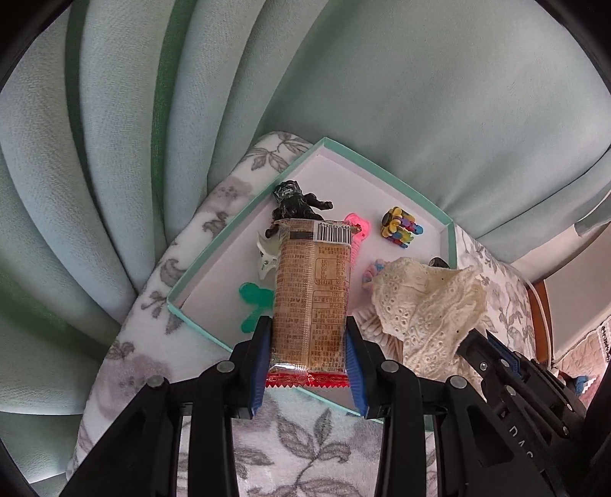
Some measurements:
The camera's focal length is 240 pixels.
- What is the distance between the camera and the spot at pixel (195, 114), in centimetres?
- 11.6 cm
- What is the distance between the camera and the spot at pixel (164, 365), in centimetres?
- 13.4 cm
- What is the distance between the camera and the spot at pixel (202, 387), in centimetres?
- 6.4 cm
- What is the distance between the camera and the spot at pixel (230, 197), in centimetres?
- 22.8 cm
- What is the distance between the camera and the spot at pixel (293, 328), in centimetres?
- 11.1 cm
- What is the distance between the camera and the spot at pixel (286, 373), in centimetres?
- 10.9 cm
